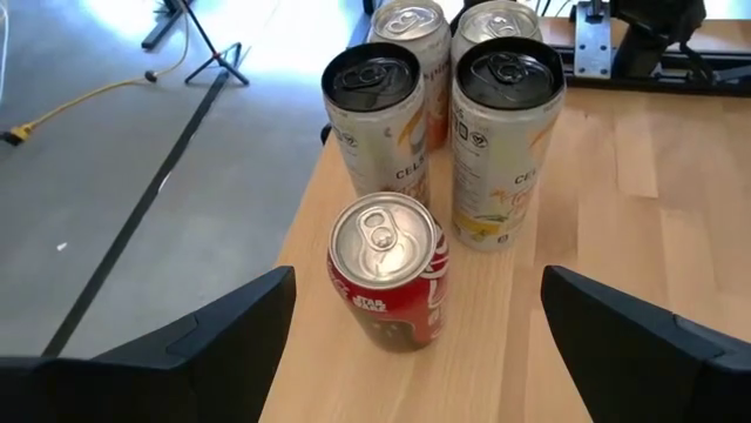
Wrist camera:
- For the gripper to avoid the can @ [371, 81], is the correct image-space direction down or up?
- Down.
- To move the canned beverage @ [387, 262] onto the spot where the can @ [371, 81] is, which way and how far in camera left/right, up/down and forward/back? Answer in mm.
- 8 mm to the left, then 94 mm up, then 21 mm forward.
